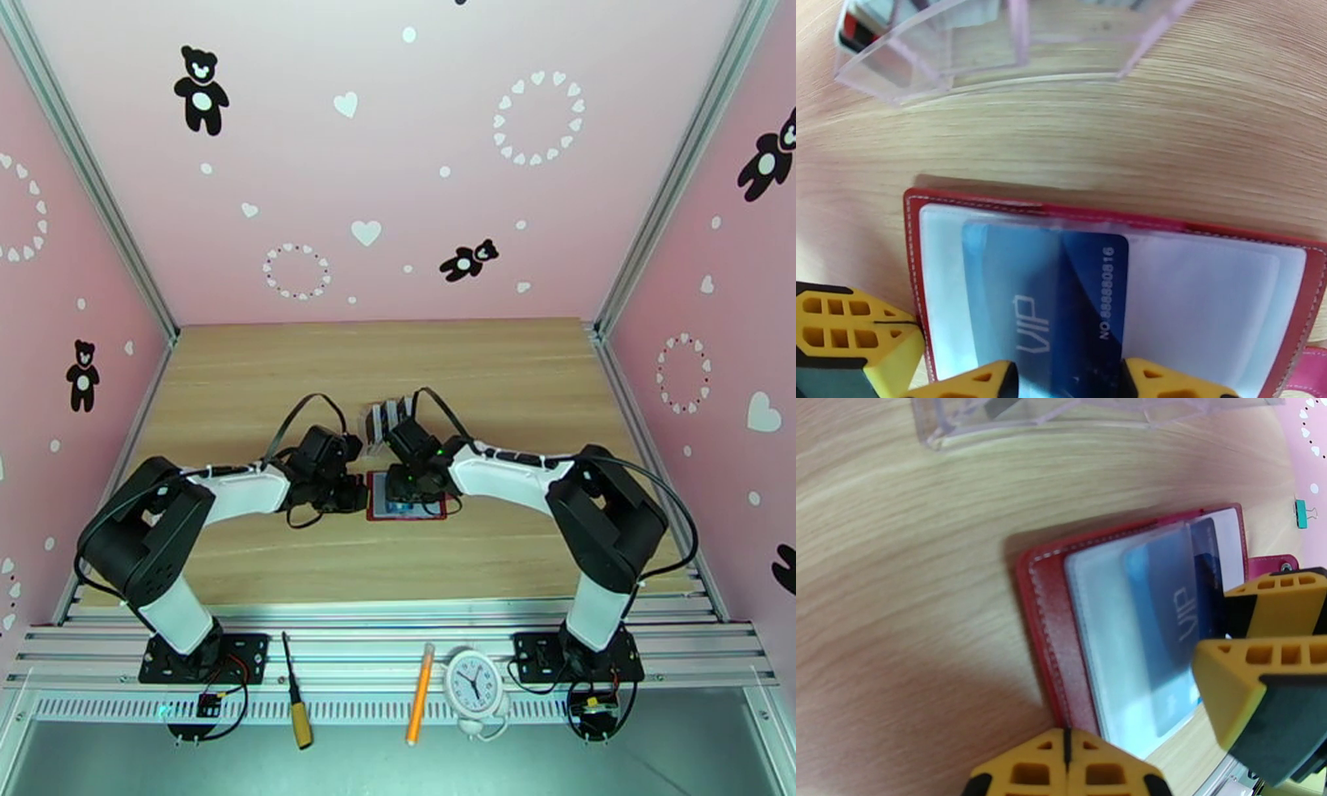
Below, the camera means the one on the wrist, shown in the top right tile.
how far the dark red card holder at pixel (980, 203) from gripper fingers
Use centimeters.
6.3
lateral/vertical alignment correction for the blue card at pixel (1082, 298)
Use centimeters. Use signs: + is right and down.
0.3, -2.8
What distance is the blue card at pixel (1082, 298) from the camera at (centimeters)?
8.3
